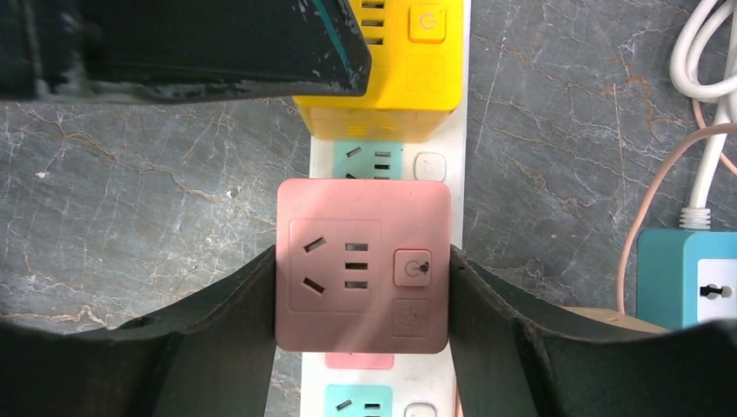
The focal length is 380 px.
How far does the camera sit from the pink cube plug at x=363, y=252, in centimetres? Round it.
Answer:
13 cm
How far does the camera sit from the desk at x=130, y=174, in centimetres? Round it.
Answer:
21 cm
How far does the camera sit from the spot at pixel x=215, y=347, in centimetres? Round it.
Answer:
8 cm
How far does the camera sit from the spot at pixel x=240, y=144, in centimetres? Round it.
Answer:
21 cm
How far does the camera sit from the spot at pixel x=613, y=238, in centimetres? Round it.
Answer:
22 cm
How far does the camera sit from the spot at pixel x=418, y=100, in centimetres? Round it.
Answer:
13 cm
